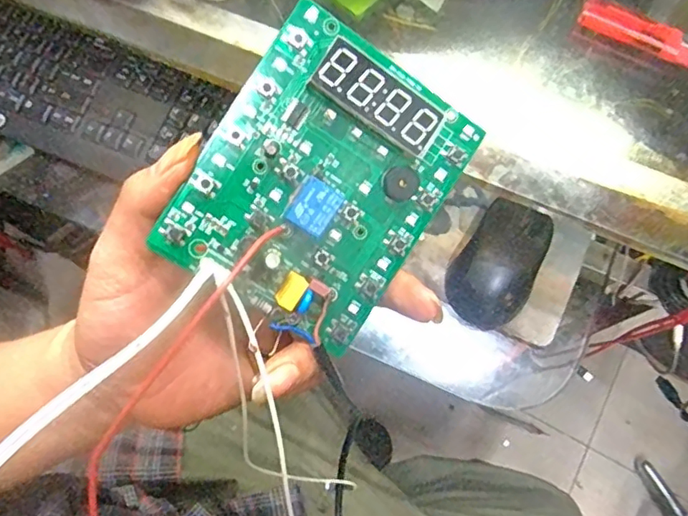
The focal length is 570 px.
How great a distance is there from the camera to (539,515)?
56.6 centimetres

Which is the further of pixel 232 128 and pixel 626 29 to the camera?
pixel 626 29

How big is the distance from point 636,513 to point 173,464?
1028 mm

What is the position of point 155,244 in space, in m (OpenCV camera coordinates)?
(-0.072, -0.005, 0.216)

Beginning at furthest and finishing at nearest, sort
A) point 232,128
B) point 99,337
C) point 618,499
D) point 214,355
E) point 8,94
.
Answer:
point 618,499 > point 8,94 > point 214,355 > point 99,337 > point 232,128

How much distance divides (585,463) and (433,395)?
1.126 feet

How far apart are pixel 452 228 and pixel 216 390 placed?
0.912ft

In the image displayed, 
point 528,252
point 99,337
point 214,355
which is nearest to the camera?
point 99,337

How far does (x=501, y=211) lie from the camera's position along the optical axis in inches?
17.71

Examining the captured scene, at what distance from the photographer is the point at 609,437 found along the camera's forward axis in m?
1.165

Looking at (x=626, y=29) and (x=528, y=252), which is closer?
(x=626, y=29)

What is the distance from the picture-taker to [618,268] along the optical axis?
492 mm

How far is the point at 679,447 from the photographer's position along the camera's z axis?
116.8 cm

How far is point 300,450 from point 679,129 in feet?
1.401

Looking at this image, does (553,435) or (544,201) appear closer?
(544,201)

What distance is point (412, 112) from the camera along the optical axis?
8.48 inches

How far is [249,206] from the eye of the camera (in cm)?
22.3

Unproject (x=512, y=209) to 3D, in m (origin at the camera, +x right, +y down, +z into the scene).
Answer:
(0.133, -0.038, 0.447)

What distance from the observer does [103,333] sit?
0.241 metres

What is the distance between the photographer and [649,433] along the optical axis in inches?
45.72

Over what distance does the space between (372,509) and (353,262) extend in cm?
37.7

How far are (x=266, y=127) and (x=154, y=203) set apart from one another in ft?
0.170

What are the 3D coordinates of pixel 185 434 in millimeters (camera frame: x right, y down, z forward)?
(-144, 161, 523)
